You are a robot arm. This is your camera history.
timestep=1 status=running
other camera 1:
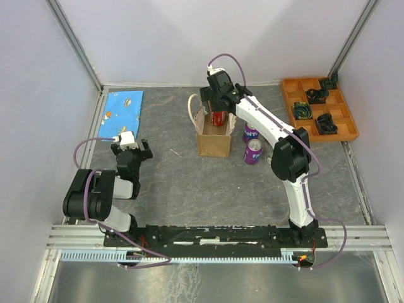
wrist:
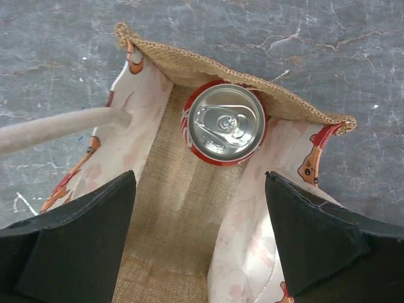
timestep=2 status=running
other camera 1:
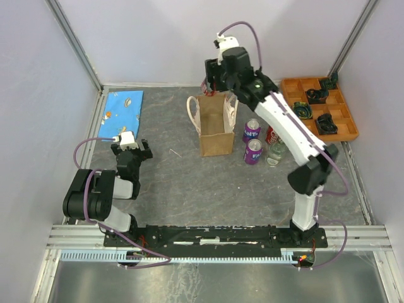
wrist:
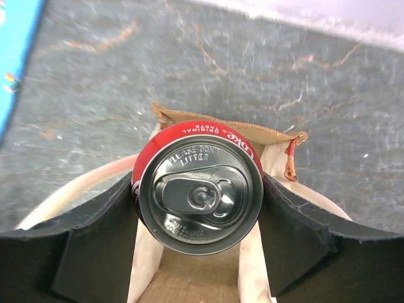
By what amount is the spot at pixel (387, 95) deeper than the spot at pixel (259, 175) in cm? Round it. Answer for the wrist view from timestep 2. 24 centimeters
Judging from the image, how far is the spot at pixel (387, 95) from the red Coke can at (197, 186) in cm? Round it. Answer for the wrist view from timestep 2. 37 centimeters
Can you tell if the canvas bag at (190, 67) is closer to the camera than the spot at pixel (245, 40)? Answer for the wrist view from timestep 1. yes
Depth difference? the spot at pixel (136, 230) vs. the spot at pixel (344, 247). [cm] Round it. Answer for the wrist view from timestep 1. 23 centimeters
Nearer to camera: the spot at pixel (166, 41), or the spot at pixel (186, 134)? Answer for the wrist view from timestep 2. the spot at pixel (186, 134)
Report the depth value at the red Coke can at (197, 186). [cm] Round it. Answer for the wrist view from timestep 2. 11 centimeters
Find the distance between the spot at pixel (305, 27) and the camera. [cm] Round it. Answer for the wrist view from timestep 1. 28 centimeters
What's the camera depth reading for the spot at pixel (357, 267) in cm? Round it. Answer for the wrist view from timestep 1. 6 centimeters
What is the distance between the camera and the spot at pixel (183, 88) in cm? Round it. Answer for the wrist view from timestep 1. 28 centimeters
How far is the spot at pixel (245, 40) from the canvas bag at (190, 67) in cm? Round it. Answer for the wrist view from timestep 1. 15 centimeters
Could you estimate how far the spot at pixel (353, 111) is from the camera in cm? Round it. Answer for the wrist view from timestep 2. 36 centimeters
